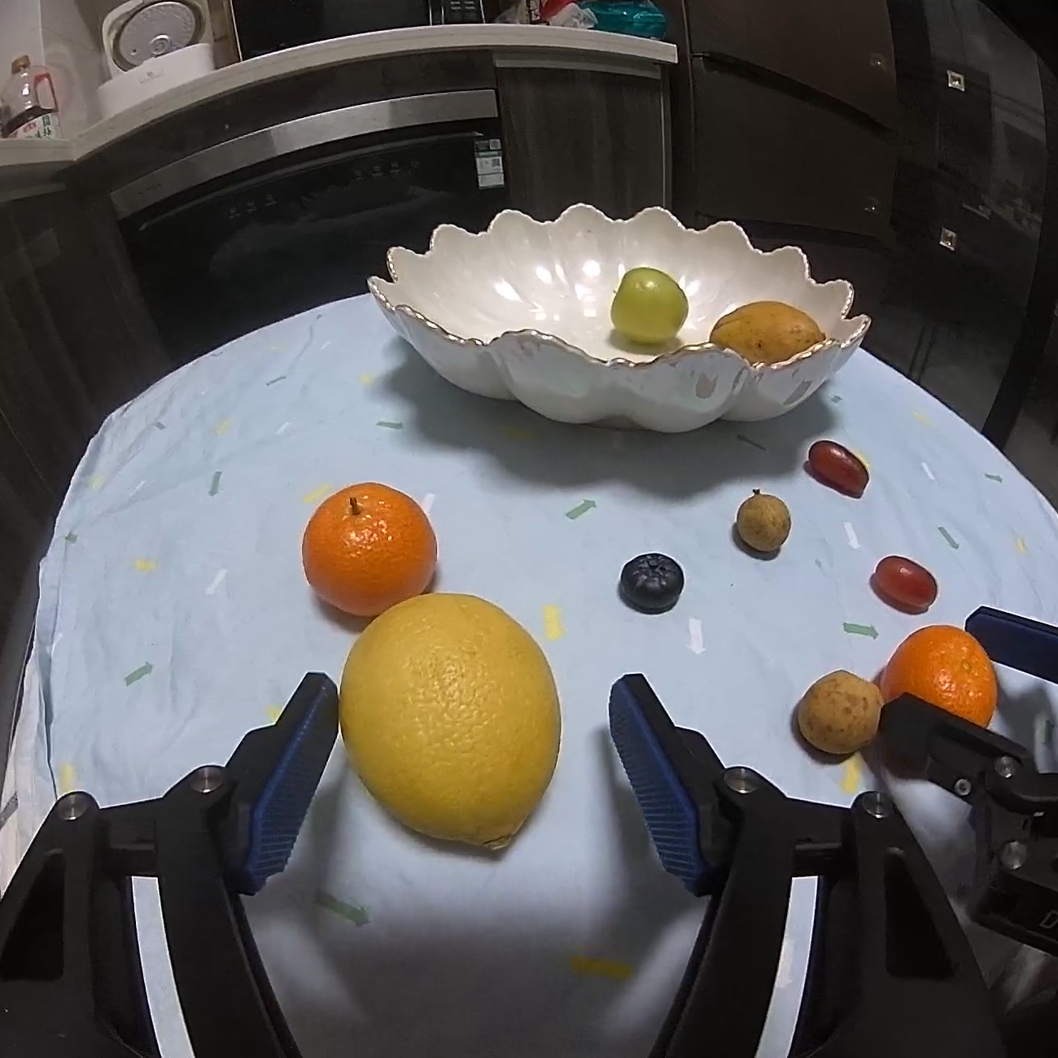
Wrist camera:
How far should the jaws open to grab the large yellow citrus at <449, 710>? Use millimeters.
49 mm
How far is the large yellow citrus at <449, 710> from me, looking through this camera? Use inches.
3.8 in
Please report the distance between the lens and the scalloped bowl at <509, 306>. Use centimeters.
32.7 cm
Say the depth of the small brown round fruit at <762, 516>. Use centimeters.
16.2 cm
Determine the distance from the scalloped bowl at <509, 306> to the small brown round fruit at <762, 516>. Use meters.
0.245 m
